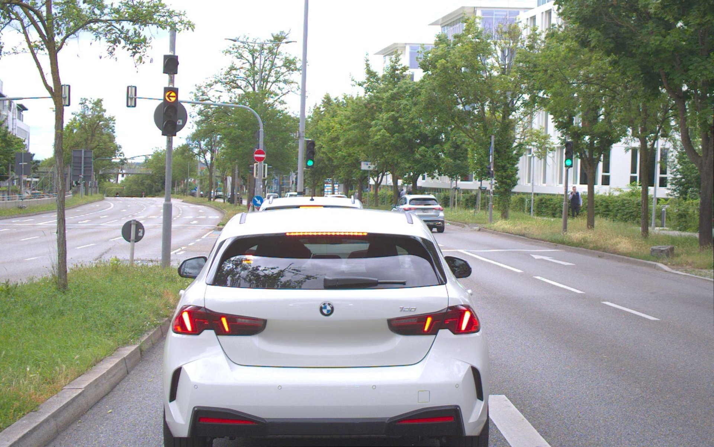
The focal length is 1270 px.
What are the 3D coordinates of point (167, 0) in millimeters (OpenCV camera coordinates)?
(-2360, -2732, 16048)

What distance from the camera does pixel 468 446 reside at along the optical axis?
663cm

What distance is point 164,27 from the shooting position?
15.9m

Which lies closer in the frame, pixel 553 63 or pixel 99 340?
pixel 99 340

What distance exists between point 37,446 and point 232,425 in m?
1.57

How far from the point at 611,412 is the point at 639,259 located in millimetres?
21681

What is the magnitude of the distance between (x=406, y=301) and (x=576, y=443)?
220 cm

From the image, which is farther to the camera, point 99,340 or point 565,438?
point 99,340

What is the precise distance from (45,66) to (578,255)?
70.0ft

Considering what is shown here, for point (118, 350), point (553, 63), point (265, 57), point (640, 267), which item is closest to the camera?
point (118, 350)

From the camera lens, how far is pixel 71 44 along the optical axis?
625 inches

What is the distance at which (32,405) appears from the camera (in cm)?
822

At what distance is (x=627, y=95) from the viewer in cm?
4071

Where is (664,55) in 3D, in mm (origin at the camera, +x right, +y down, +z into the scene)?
(7743, -4051, 31864)

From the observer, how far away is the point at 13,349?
1071 centimetres

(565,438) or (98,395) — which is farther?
(98,395)

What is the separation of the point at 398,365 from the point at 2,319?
26.1ft

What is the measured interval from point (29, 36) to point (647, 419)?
9.95 metres

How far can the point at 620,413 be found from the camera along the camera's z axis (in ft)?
30.8

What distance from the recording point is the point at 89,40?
15.6 meters

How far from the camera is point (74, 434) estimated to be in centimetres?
824

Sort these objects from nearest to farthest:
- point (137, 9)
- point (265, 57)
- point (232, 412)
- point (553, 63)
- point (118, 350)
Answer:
point (232, 412) < point (118, 350) < point (137, 9) < point (553, 63) < point (265, 57)

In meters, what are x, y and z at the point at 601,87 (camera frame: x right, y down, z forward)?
(7.40, -3.91, 38.13)
